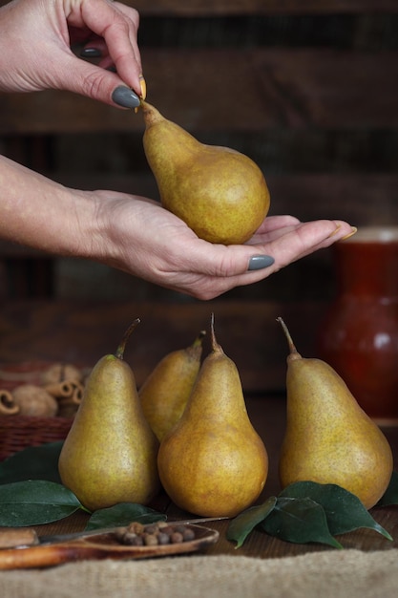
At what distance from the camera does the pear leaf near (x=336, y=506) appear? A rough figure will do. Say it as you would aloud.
Nine hundred twenty-one millimetres.
